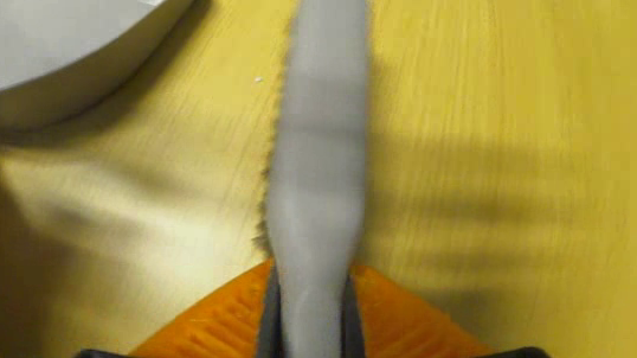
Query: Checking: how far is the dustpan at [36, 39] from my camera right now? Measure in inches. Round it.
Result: 6 inches from the camera.
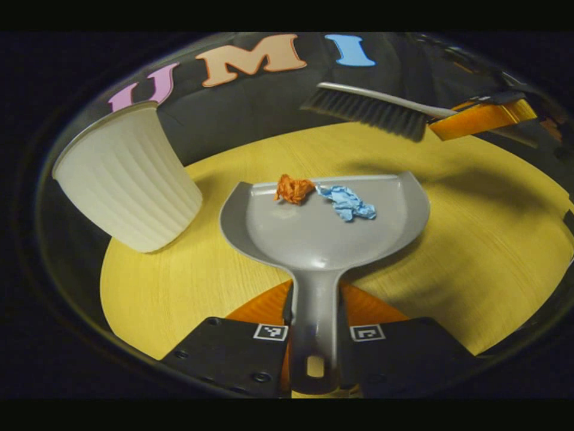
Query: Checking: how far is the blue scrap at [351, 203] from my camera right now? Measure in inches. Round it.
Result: 8 inches from the camera.
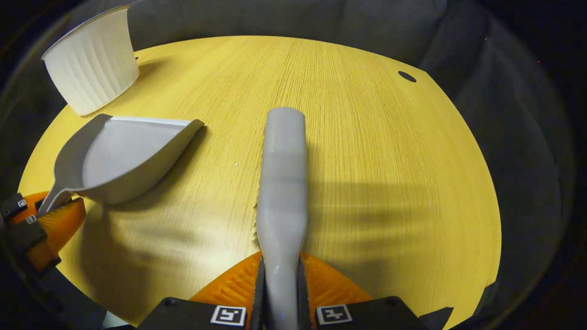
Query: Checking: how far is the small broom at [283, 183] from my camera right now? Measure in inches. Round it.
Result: 5 inches from the camera.
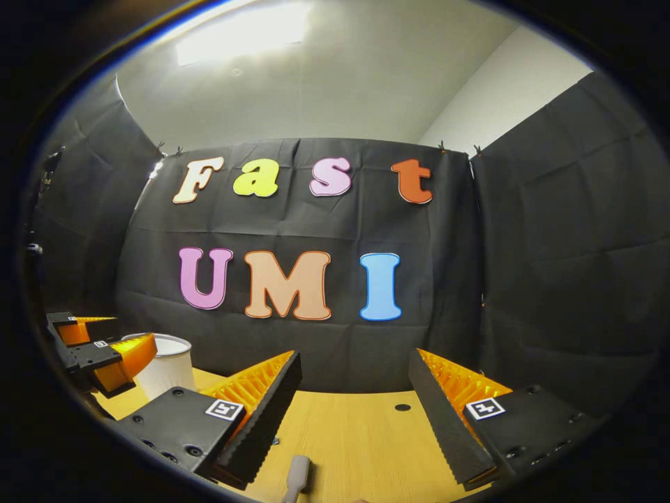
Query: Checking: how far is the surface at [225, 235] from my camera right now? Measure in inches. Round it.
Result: 37 inches from the camera.
